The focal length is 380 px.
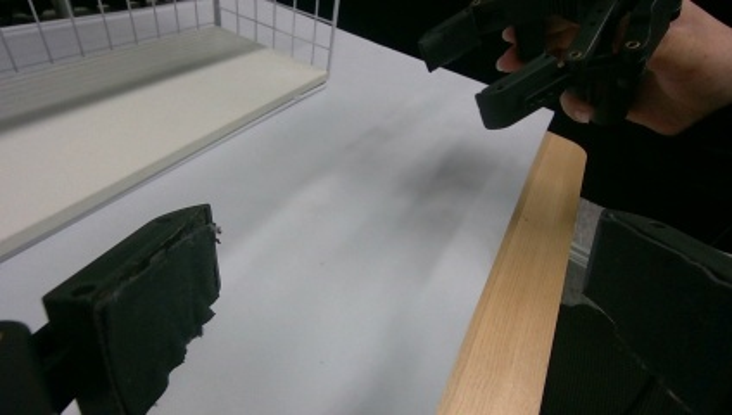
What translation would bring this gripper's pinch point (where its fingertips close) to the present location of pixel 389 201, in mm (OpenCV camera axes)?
(8, -12, 169)

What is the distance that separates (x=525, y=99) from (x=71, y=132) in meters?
0.285

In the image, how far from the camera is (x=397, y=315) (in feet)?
0.693

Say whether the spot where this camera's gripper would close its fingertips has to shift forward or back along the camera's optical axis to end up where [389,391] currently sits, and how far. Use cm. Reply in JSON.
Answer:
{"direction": "forward", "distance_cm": 6.5}

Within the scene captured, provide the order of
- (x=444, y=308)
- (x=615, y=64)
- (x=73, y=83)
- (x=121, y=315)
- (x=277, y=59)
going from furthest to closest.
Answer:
(x=277, y=59), (x=73, y=83), (x=444, y=308), (x=615, y=64), (x=121, y=315)

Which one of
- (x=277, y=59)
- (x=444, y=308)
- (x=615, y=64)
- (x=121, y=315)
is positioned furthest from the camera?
(x=277, y=59)

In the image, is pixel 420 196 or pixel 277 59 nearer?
pixel 420 196

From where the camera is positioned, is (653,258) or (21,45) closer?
(653,258)

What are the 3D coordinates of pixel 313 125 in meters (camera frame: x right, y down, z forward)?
(-0.048, -0.075, 0.341)

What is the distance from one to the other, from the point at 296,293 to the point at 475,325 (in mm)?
117

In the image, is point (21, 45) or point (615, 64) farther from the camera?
point (21, 45)

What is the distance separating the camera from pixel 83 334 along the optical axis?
0.174ft

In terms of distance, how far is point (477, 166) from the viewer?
1.131 ft

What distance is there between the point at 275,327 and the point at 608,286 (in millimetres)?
154

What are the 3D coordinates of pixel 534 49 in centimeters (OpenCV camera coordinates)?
(11.3, -10.6, 24.9)

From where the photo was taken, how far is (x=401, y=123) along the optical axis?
37.7 centimetres

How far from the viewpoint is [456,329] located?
212 millimetres

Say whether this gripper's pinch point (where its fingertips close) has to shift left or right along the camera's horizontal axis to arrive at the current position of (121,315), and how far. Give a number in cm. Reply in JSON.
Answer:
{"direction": "left", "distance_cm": 4.7}

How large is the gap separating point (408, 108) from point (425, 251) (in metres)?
0.205

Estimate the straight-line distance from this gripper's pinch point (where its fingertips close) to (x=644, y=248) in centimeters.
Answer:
6.1

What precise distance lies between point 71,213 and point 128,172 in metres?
0.040

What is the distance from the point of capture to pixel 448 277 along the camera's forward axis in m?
0.239

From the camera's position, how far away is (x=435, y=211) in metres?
0.285

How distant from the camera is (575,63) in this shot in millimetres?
174

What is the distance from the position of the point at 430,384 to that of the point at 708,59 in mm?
229

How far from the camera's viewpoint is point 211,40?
399mm

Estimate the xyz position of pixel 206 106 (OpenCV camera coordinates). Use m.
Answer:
(-0.131, -0.083, 0.306)
